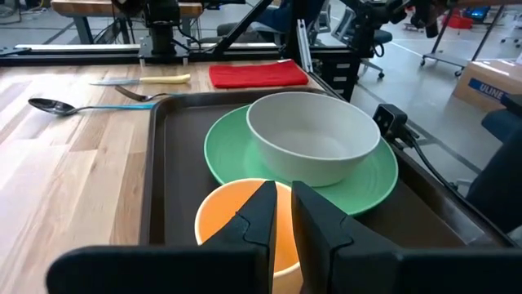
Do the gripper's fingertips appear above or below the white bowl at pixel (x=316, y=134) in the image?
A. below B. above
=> A
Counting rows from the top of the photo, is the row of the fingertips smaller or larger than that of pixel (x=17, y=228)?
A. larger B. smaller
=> B
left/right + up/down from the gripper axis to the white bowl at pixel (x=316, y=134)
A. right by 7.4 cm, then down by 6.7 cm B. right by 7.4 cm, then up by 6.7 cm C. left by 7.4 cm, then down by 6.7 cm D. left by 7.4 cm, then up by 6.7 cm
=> A
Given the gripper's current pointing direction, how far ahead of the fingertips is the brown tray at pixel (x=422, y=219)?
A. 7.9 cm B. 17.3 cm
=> B
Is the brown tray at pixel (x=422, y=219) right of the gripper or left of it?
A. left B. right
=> B
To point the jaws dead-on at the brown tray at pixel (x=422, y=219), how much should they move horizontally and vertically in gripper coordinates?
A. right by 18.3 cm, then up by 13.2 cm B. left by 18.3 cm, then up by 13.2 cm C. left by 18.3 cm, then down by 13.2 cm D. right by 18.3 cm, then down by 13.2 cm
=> D
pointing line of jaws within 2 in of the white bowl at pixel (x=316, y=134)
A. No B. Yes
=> A
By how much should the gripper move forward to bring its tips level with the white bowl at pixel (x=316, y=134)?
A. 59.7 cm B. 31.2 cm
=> B
